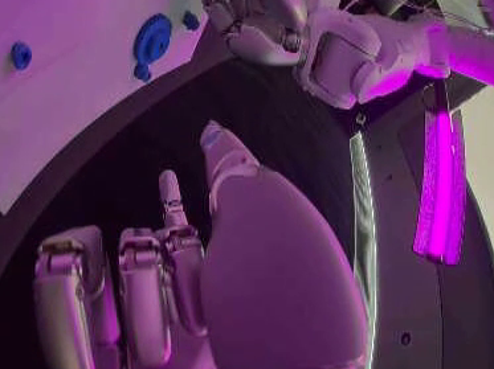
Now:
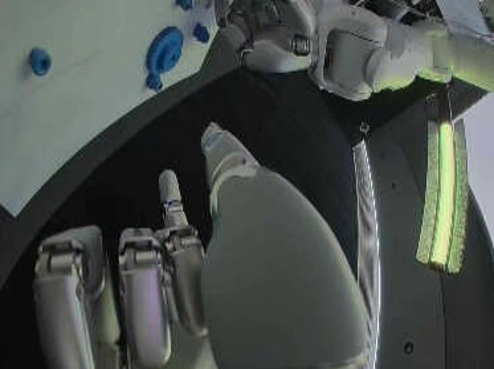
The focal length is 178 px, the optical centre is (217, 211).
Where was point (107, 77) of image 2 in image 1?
[93, 68]
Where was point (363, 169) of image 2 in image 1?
[359, 159]
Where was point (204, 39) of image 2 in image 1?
[194, 27]
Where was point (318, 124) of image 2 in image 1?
[314, 115]
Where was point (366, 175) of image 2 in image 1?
[362, 164]
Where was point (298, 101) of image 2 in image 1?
[294, 92]
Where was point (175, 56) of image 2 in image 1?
[163, 44]
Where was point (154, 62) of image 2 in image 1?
[141, 52]
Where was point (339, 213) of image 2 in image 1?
[337, 206]
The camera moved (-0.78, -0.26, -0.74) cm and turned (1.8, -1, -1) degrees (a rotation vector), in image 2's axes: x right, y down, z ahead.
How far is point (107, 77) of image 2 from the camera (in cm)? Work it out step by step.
Match in image 1: (93, 68)
Lens distortion: too large to triangulate
Depth ≈ 15.5 cm
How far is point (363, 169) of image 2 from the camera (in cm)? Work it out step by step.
Match in image 1: (359, 159)
Lens distortion: too large to triangulate
Depth ≈ 171.4 cm
